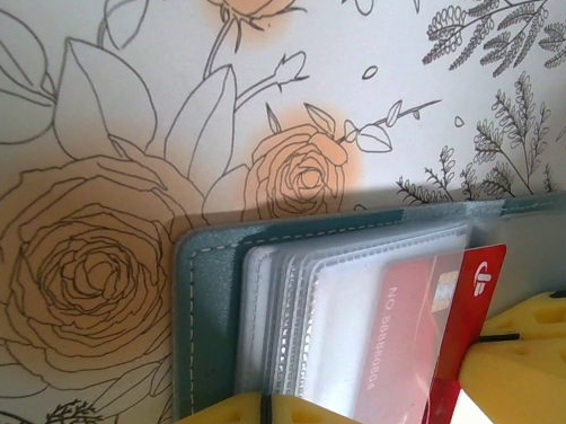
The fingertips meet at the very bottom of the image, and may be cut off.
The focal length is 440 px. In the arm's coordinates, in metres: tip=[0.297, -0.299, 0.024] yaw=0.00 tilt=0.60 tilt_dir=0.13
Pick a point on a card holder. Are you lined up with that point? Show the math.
Card holder: at (206, 323)
Going straight down, the gripper lands at: (242, 391)
Error right in the picture ~ -0.009 m
Error up in the picture ~ 0.022 m
Picture right, in the arm's axes = (cos(yaw), sin(yaw)) = (cos(0.00), sin(0.00)) = (1.000, 0.000)
Picture up, in the arm's axes = (-sin(yaw), cos(yaw)) = (0.000, 1.000)
Move = error right * picture right + error up * picture up = -0.009 * (1.000, 0.000) + 0.022 * (0.000, 1.000) = (-0.009, 0.022) m
Goal = tip + move = (0.297, -0.299) + (-0.009, 0.022) = (0.288, -0.277) m
Length of the move = sqrt((-0.009)**2 + 0.022**2) = 0.024 m
Lined up (within 0.02 m)? 0.024 >= 0.02, so no
